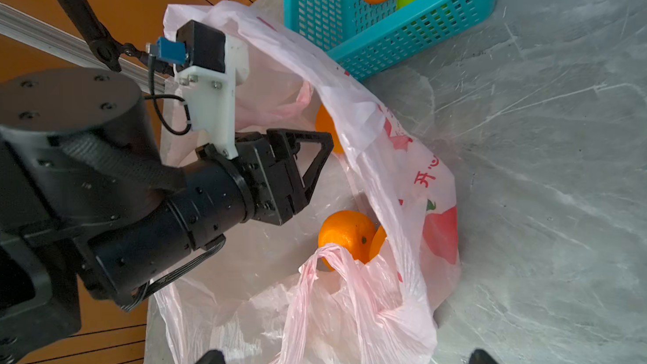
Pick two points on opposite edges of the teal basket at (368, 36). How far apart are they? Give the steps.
True size ≈ 24.6 cm
Edge pixels: (284, 10), (493, 10)
Size in the image = 493 − 284 = 209 px
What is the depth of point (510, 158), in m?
0.30
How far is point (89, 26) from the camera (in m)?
0.45
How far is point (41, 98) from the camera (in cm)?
13.2
